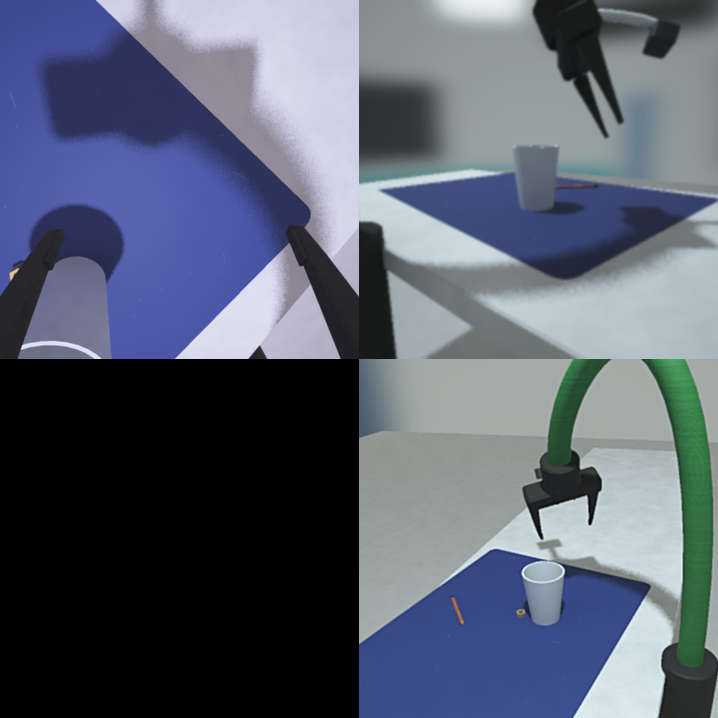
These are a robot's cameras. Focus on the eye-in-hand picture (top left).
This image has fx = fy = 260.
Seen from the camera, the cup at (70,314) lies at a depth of 17.6 centimetres.
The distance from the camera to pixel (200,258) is 28.0 centimetres.
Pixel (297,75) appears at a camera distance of 24.3 centimetres.
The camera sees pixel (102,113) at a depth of 21.9 centimetres.
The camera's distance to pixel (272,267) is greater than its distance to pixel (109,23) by 10.3 centimetres.
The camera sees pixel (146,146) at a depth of 23.4 centimetres.
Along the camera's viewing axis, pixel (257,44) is 22.8 centimetres out.
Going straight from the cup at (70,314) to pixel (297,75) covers 26.8 centimetres.
